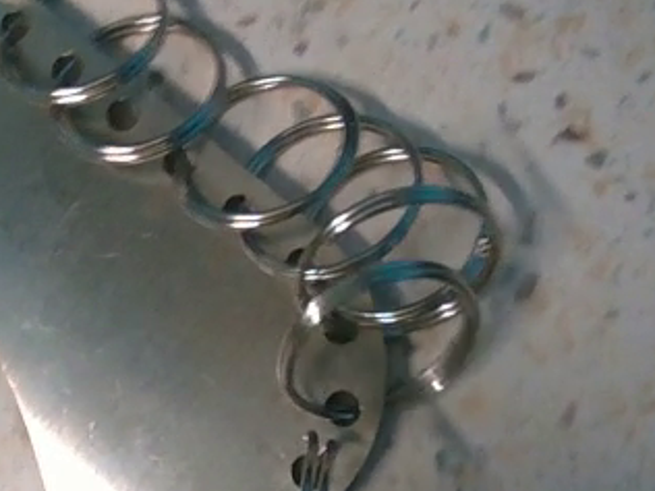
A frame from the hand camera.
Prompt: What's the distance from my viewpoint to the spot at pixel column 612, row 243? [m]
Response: 0.097 meters.

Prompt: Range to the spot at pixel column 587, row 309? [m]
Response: 0.096 meters.

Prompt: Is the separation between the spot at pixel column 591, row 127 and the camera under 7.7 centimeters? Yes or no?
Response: No.

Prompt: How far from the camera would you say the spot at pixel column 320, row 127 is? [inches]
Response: 4.1 inches.

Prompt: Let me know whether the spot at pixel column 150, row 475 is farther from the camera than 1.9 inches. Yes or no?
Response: Yes.

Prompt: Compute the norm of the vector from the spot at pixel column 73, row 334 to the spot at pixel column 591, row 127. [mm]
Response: 68 millimeters.

